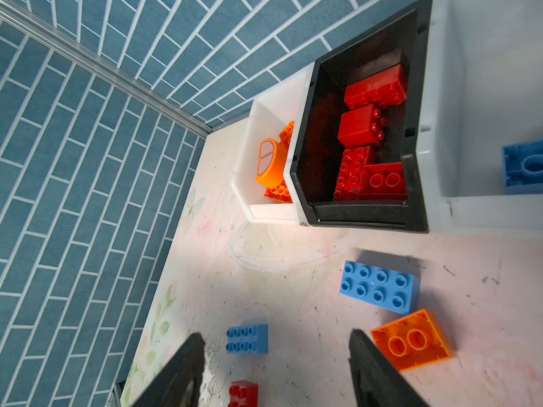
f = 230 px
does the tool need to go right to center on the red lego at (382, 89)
Yep

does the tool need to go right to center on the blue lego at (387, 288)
Yep

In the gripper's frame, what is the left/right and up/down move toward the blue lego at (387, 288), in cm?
Move the gripper 10.2 cm to the right and 6.3 cm down.

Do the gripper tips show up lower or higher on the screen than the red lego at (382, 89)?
In the picture, the gripper tips appear lower than the red lego at (382, 89).

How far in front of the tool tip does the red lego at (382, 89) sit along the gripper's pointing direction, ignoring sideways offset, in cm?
22.5 cm ahead.

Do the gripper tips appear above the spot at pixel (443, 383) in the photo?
Yep.

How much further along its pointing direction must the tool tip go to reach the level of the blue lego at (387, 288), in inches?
3.6 in more.

